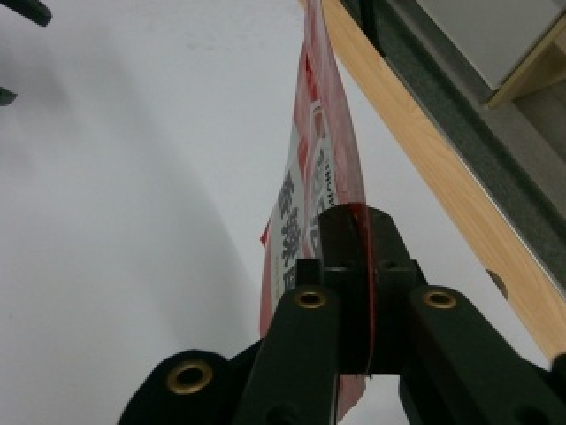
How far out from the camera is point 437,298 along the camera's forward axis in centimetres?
7.1

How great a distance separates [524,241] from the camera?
1169mm

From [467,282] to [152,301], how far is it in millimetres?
314

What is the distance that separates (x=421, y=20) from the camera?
1524 millimetres

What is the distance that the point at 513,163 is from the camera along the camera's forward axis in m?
1.308

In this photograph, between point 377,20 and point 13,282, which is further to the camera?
point 377,20

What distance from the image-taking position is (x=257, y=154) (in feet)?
1.408

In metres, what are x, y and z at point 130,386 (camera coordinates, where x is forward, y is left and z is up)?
(0.312, 0.119, -0.137)

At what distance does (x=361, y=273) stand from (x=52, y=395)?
1.042ft

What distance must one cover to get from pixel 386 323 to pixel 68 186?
0.378m

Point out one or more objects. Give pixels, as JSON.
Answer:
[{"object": "red film", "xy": [319, 186]}]

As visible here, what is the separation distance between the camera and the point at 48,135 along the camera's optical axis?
15.79 inches

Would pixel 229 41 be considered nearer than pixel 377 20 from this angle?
Yes

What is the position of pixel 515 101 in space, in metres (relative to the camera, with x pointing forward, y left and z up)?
(1.457, -0.934, 0.445)

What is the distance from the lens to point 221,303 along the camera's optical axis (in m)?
0.350

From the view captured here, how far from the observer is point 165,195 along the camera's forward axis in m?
0.390

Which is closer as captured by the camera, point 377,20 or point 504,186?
point 504,186

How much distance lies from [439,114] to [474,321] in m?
1.460
